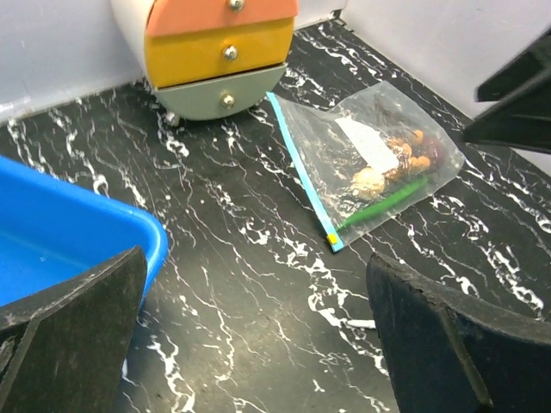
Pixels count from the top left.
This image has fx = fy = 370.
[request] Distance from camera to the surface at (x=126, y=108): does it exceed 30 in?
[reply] No
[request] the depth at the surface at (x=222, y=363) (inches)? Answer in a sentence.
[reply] The distance from the camera to the surface at (x=222, y=363) is 16.0 in.
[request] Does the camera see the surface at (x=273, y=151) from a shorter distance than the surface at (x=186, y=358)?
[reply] No
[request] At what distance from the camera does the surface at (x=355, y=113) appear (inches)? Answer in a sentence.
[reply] Seen from the camera, the surface at (x=355, y=113) lies at a depth of 24.9 in.
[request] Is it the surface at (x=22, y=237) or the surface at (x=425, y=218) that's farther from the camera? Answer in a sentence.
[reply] In terms of distance to the camera, between the surface at (x=22, y=237) and the surface at (x=425, y=218) the larger belongs to the surface at (x=425, y=218).
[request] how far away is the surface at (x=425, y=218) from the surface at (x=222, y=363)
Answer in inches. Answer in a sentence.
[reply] distance from the surface at (x=222, y=363) to the surface at (x=425, y=218) is roughly 14.6 in
